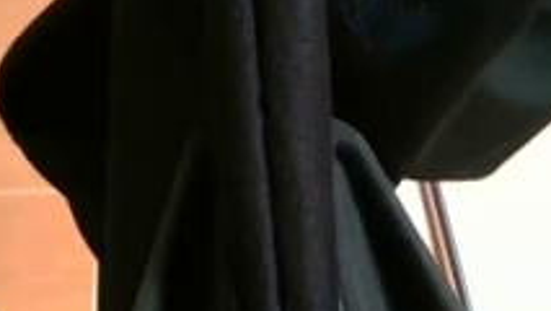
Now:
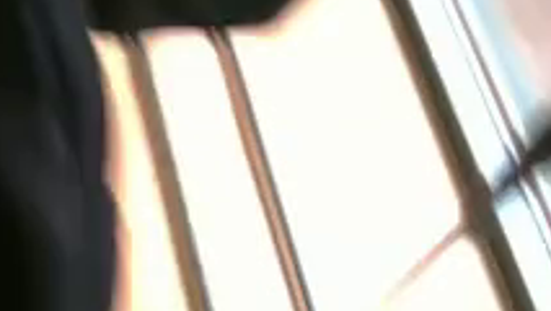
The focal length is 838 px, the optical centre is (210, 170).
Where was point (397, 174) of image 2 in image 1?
out of view
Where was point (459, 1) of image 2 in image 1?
out of view
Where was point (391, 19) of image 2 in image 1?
out of view
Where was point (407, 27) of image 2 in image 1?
out of view
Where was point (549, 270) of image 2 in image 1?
out of view
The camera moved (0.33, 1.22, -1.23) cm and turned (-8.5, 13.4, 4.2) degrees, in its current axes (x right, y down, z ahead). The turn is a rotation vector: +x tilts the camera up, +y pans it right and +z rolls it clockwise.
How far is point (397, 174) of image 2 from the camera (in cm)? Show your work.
Same point in image 1: out of view, so can't triangulate
Depth ~ 149.1 cm
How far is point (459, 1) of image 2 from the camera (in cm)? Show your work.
Same point in image 1: out of view, so can't triangulate
Depth ~ 164.4 cm
